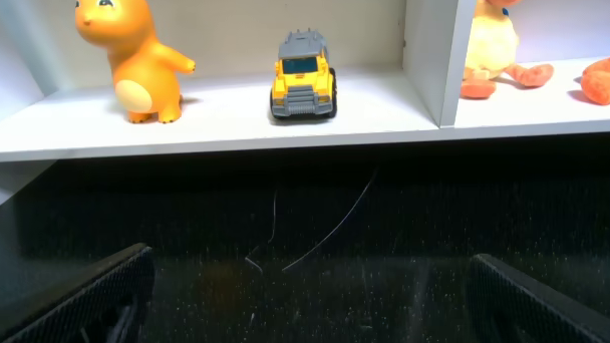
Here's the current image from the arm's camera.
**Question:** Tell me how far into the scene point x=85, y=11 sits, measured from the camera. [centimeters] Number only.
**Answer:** 27.1

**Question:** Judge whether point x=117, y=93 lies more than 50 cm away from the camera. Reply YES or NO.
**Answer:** NO.

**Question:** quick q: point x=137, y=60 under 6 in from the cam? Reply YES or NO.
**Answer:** NO.

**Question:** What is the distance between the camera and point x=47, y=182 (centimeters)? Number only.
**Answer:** 44.9

